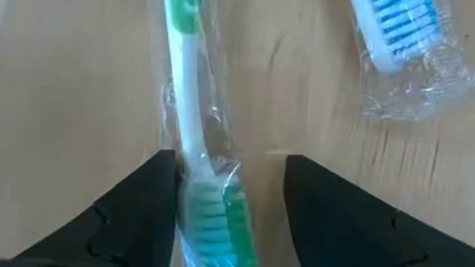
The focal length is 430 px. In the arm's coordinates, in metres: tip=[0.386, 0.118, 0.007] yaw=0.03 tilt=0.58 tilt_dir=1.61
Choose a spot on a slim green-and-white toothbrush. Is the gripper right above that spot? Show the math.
Slim green-and-white toothbrush: at (192, 75)
Going straight down, the gripper lands at: (232, 180)
Error right in the picture ≈ -0.010 m
Error up in the picture ≈ 0.022 m
Picture right, in the arm's axes = (cos(yaw), sin(yaw)) = (cos(0.03), sin(0.03)) = (1.000, 0.030)
Picture up, in the arm's axes = (-sin(yaw), cos(yaw)) = (-0.030, 1.000)
Move = error right × picture right + error up × picture up = -0.010 × (1.000, 0.030) + 0.022 × (-0.030, 1.000) = (-0.011, 0.022) m
Target = tip + move = (0.386, 0.118) + (-0.011, 0.022) = (0.375, 0.140) m
Distance to move = √((-0.011)² + 0.022²) = 0.025 m
Lined up (within 0.02 m)? 0.025 ≥ 0.02, so no
